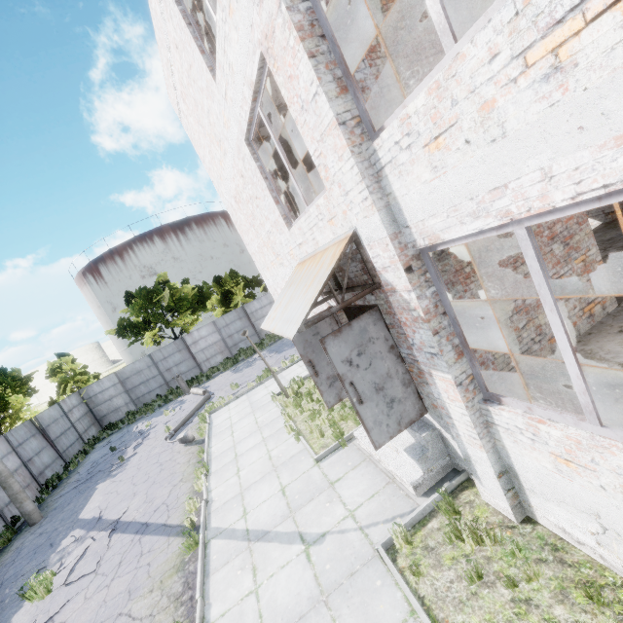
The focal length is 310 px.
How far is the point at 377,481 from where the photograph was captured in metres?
6.32

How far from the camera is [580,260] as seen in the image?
558 cm

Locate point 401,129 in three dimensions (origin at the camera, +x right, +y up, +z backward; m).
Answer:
(0.88, 1.78, -3.05)

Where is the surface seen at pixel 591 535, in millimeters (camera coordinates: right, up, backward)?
(3139, -2517, -3494)

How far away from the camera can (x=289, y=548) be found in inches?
229

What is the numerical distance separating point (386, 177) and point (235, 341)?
26.3m

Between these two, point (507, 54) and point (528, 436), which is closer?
point (507, 54)

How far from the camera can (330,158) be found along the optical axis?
3.99m

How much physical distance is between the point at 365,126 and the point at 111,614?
32.7 ft

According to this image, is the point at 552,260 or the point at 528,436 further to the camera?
the point at 552,260

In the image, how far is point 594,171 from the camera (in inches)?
75.6

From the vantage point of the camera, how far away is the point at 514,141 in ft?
7.30

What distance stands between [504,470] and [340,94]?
5.26 meters

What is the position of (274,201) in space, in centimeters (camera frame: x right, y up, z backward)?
(-85, 257, -726)

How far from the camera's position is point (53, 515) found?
13000 millimetres

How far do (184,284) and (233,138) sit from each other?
26549 millimetres

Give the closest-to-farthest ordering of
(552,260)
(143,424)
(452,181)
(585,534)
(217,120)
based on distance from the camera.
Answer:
(452,181), (585,534), (552,260), (217,120), (143,424)

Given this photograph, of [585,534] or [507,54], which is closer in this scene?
[507,54]

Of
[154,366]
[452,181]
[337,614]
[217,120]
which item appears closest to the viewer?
[452,181]

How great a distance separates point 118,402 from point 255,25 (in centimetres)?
2846

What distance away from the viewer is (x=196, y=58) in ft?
23.5

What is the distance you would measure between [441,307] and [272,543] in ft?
18.5

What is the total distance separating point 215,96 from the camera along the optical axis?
7.26 meters
